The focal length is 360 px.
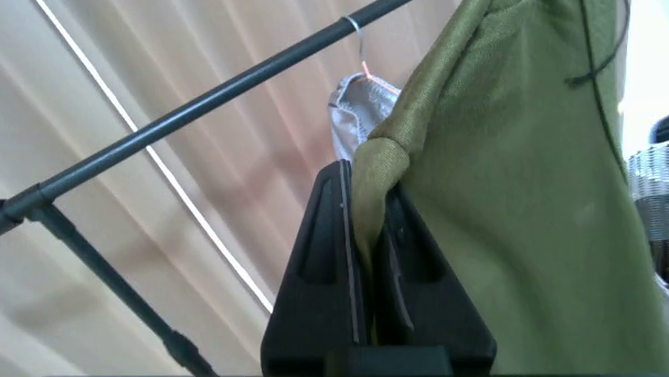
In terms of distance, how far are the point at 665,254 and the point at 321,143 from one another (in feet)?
3.291

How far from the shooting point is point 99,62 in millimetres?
545

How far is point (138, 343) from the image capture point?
72.9cm

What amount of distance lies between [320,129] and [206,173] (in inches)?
9.43

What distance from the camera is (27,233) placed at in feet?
1.899

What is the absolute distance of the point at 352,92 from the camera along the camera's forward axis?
0.463 m

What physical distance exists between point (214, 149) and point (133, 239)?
0.226 meters

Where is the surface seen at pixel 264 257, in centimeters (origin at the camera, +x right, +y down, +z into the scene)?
(-15.4, 15.0, 79.0)

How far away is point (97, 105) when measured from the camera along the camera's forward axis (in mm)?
558

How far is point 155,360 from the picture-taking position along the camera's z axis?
0.759m

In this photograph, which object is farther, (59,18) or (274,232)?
(274,232)

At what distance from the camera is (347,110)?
477 mm

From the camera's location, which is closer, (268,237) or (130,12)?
(130,12)

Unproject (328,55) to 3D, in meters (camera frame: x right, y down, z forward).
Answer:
(-0.012, -0.258, 0.700)

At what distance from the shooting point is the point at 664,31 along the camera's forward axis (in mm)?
995

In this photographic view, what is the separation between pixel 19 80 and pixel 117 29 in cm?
15.3

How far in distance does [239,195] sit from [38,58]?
370 millimetres

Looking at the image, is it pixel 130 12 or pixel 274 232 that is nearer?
pixel 130 12

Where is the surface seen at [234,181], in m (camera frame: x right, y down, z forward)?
(-0.195, -0.014, 0.701)

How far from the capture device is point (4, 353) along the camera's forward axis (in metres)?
0.638

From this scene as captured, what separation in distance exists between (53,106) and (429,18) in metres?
0.704
